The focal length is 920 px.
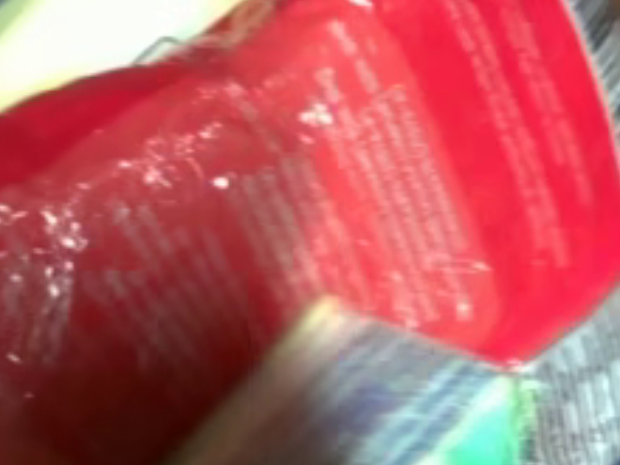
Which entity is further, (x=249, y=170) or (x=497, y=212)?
(x=497, y=212)

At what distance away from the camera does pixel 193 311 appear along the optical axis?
96 millimetres

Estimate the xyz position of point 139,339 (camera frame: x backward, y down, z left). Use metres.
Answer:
(-0.094, 0.011, 0.018)

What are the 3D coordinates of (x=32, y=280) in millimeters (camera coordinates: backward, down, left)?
(-88, 5, 28)

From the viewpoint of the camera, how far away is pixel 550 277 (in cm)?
12.5

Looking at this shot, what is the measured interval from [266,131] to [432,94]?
2.3 centimetres

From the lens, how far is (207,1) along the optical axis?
13.6 centimetres

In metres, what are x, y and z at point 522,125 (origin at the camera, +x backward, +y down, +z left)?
(-0.120, -0.013, -0.025)

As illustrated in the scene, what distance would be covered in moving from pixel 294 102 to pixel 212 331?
2.6 centimetres

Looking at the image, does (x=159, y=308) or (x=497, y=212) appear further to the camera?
(x=497, y=212)

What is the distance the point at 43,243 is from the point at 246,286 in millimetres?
23

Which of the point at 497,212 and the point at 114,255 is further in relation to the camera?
the point at 497,212

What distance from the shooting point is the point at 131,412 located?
94 mm

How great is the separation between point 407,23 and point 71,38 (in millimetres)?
47

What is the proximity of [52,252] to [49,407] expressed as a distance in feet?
0.052

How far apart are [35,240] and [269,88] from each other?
3.0 cm

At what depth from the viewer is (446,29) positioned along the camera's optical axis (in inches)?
4.42

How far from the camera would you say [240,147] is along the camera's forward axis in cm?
9.8

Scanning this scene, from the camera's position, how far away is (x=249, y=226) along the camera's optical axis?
0.099m

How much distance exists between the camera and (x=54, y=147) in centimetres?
9.2

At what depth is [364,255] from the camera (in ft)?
0.352
